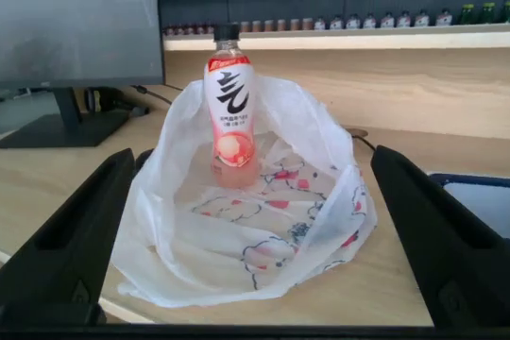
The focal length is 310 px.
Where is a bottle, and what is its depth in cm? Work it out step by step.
Pixel: (229, 83)
Edge pixels: (226, 24), (234, 187)
Size in pixels = sqrt((234 - 226)^2 + (187 - 24)^2) = 163 px
True size ≈ 22.0 cm
Distance = focal length * true size / size in pixels = 310 * 22.0 / 163 = 41.8 cm
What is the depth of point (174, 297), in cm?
27.0
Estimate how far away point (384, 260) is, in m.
0.317
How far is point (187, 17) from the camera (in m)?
2.075
